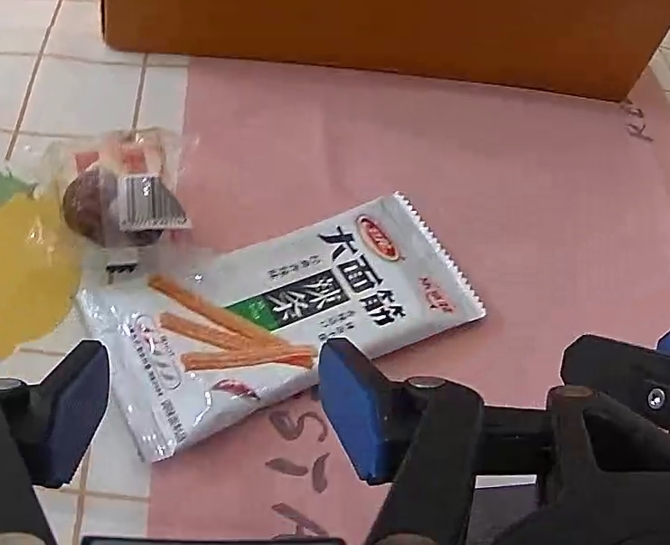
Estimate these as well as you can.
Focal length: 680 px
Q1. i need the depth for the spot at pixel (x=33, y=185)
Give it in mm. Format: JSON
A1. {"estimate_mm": 237}

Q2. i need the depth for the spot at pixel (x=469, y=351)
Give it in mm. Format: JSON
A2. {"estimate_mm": 246}

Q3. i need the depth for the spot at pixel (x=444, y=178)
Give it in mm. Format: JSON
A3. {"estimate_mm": 290}

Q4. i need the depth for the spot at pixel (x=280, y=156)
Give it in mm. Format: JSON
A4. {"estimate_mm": 275}

